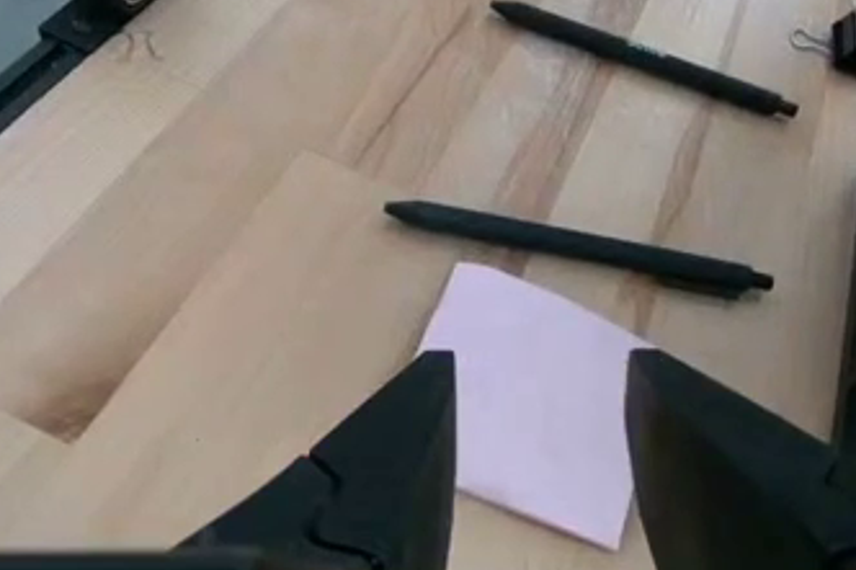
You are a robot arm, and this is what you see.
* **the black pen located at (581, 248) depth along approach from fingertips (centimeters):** 19
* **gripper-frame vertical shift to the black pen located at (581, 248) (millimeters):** down by 53
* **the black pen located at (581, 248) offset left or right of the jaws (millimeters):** right by 34
